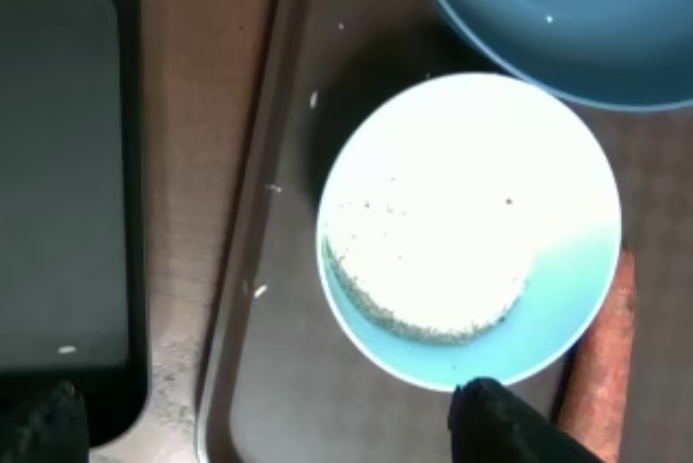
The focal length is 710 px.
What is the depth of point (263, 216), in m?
0.298
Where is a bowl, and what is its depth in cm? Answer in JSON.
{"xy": [479, 135], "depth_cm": 29.3}
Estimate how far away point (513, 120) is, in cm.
27.7
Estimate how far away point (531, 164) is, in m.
0.291
